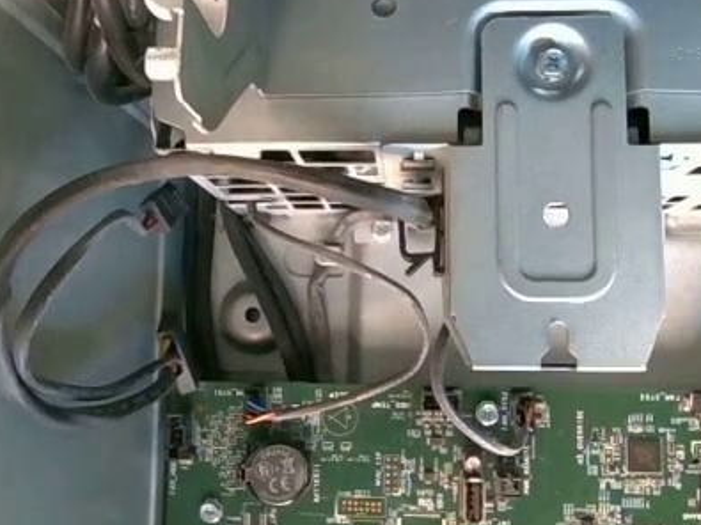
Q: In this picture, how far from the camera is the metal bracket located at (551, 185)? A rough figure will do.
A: Approximately 162mm.
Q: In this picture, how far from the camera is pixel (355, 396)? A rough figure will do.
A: Approximately 225mm.
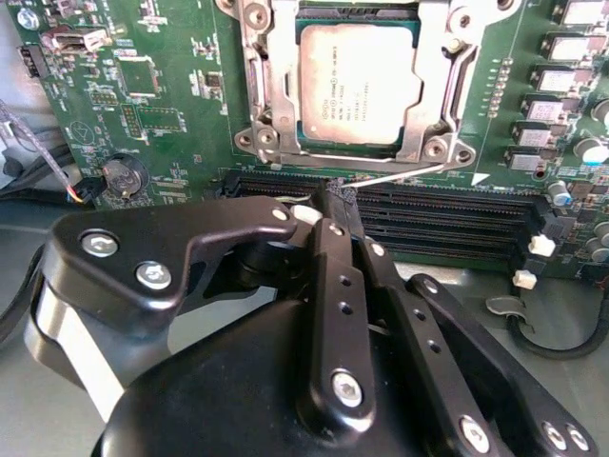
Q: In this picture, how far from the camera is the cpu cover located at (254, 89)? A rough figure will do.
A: Approximately 148mm.
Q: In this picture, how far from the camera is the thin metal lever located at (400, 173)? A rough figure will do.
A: Approximately 163mm.
